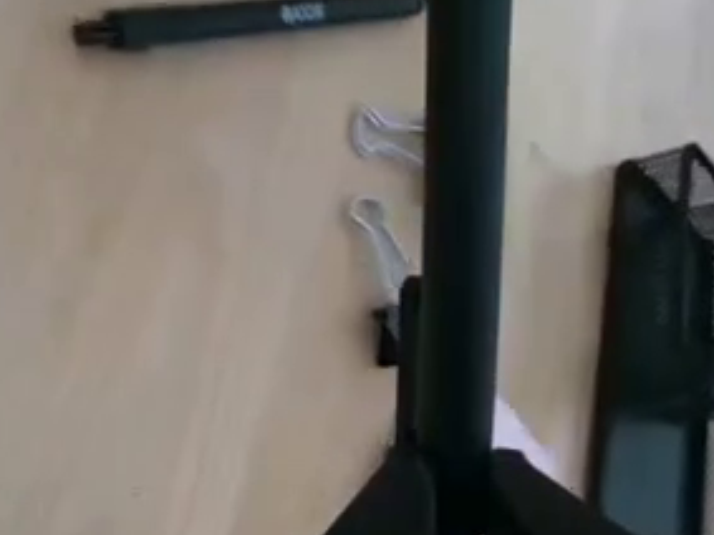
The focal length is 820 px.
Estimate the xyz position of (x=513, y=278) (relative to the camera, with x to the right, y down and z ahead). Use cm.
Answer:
(6.2, 0.5, 32.6)

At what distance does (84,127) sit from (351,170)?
0.09 metres

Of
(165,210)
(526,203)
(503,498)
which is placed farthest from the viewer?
(526,203)

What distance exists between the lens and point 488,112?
0.10 m

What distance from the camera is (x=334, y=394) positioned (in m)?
0.25

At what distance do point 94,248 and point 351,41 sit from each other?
123 mm

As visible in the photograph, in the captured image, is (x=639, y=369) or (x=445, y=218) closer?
(x=445, y=218)

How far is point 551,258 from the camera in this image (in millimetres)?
349

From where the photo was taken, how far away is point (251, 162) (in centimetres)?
24.0

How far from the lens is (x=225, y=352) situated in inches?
8.73

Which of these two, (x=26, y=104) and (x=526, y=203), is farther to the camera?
(x=526, y=203)

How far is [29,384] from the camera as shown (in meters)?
0.18

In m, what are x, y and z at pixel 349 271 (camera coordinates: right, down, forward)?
(-0.002, 0.002, 0.261)

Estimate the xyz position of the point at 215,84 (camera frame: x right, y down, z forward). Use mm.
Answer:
(-40, -51, 236)

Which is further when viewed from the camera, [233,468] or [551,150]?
[551,150]

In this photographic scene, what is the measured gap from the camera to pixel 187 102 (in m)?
0.23

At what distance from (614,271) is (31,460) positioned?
27.9 centimetres

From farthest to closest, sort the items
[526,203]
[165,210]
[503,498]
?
1. [526,203]
2. [165,210]
3. [503,498]

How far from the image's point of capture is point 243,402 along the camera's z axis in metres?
0.22

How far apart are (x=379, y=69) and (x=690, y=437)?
259mm

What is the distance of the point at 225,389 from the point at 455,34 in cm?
14.4

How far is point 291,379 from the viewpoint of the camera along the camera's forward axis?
237 mm

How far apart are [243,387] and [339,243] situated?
60 mm
